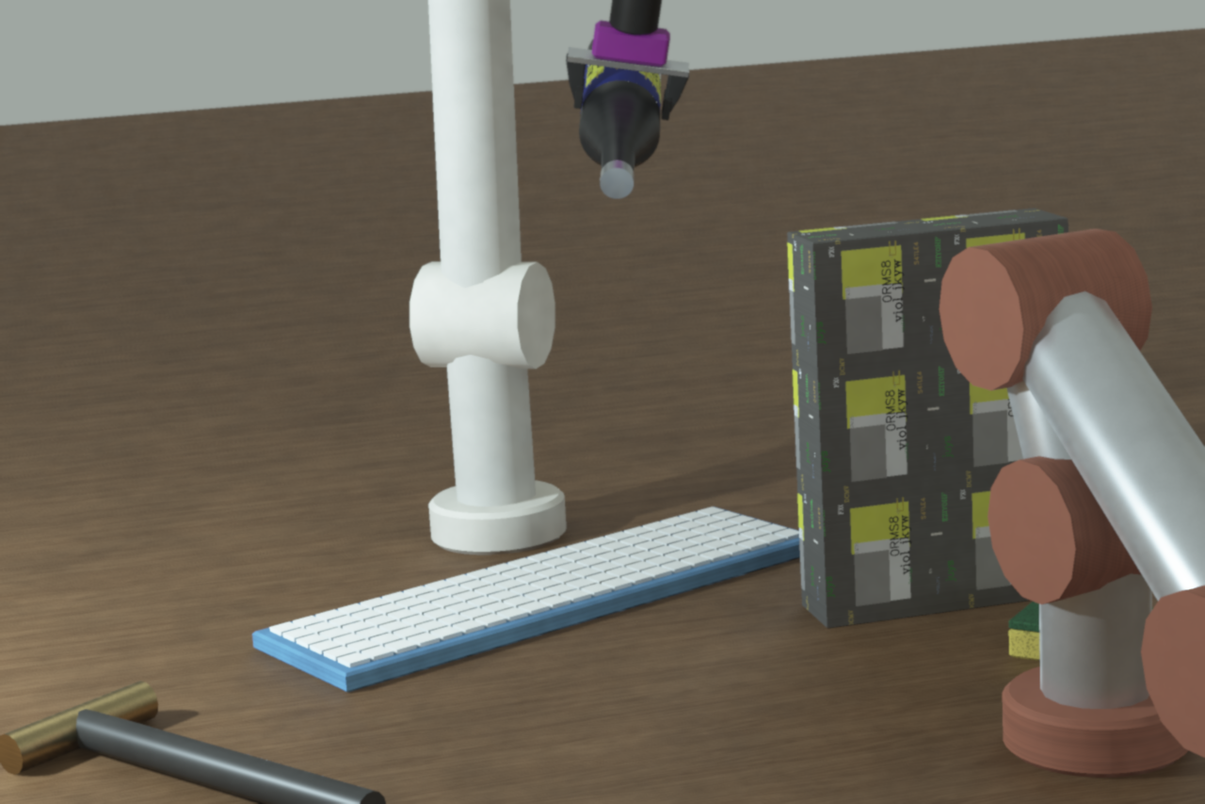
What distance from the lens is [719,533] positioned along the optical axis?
1.806m

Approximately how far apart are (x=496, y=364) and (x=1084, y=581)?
0.646 metres

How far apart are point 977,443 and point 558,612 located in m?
0.323

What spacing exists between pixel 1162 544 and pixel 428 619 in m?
0.616

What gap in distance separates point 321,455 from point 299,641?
60.7 cm

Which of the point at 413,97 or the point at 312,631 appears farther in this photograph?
the point at 413,97

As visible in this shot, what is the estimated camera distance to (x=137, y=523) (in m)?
1.998

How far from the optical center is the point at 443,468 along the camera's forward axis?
212.4cm

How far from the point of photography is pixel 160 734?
1.420m

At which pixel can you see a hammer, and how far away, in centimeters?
[168,752], 140.5 centimeters

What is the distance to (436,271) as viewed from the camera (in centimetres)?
183.9

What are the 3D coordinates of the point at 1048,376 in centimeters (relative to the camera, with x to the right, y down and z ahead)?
(25.4, -1.5, 129.8)

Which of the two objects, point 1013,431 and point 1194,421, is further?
point 1194,421

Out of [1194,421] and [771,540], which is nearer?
[771,540]

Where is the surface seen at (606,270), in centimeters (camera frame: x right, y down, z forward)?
(0.6, -18.0, 312.4)

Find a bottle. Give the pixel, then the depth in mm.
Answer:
(619, 122), 2095 mm

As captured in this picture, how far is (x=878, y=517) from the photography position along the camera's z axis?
5.282 feet

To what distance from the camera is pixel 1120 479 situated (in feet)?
4.026

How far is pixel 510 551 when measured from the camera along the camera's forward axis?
184.2 cm
